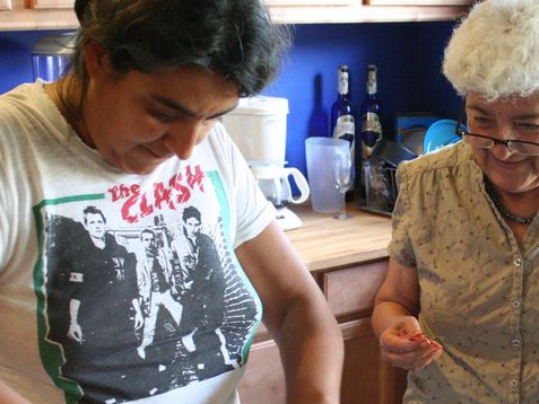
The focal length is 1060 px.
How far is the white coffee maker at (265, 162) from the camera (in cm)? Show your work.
Edges: (236, 106), (302, 224)
True size ≈ 35.4 cm
Size in the image = √((302 − 236)² + (224 − 106)²) = 135 px
Depth = focal length × true size ÷ size in the image = 1060 × 35.4 ÷ 135 = 278.0 cm
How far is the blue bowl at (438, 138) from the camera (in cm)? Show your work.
Edges: (422, 141), (457, 126)
True size ≈ 11.2 cm
Size in the image = √((457 − 422)² + (141 − 126)²) = 38 px
Depth = focal length × true size ÷ size in the image = 1060 × 11.2 ÷ 38 = 312.4 cm
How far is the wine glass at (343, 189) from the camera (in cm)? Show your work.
Edges: (343, 155), (343, 219)
True size ≈ 18.0 cm
Size in the image = 219 − 155 = 64 px
Depth = focal length × true size ÷ size in the image = 1060 × 18.0 ÷ 64 = 298.1 cm
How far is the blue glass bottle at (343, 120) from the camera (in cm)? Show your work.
Edges: (343, 64), (348, 189)
True size ≈ 37.6 cm
Size in the image = √((348 − 343)² + (189 − 64)²) = 125 px
Depth = focal length × true size ÷ size in the image = 1060 × 37.6 ÷ 125 = 318.8 cm
